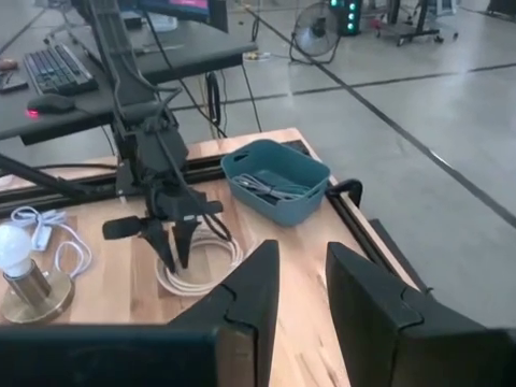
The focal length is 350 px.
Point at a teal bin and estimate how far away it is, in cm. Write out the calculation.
Position in the image: (266, 160)
Edge pixels: (224, 156), (320, 203)
Apparent size = √((320 − 224)² + (203 − 156)²) = 107 px
True size ≈ 22.3 cm
Depth = focal length × true size ÷ apparent size = 350 × 22.3 ÷ 107 = 72.9 cm
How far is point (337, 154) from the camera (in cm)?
255.3
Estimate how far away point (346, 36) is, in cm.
495.2
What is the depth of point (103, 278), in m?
0.580
